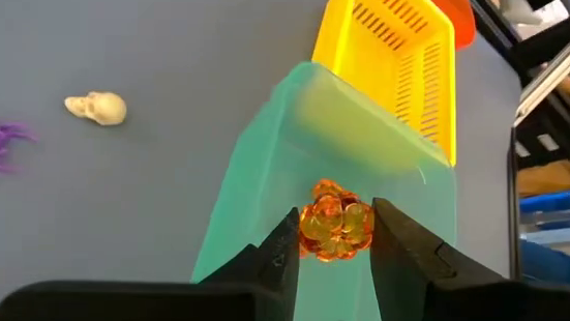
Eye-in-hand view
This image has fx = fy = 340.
<question>Report the depth value at the orange pumpkin trinket @ (333, 223). (Unit: m) Use a full sentence.</question>
<answer>The orange pumpkin trinket @ (333, 223) sits 0.098m from the camera.</answer>
<question>Depth-wise, point (184, 203) or point (244, 20): which comes first? Use a full sentence.</question>
<answer>For point (184, 203) versus point (244, 20), closer to the camera is point (184, 203).</answer>
<question>Quick check: how far is point (244, 20) from the orange pumpkin trinket @ (333, 223)? (Unit: m) Use a full sentence.</question>
<answer>The actual distance between point (244, 20) and the orange pumpkin trinket @ (333, 223) is close to 0.185m.</answer>
<question>Tell me the distance from the viewpoint to point (393, 299). (Unit: m) Use a full sentence.</question>
<answer>In camera coordinates, point (393, 299) has a depth of 0.068m.</answer>
<question>How far does the camera sit from point (15, 37)? (Unit: m) Use a full sentence.</question>
<answer>Seen from the camera, point (15, 37) lies at a depth of 0.154m.</answer>
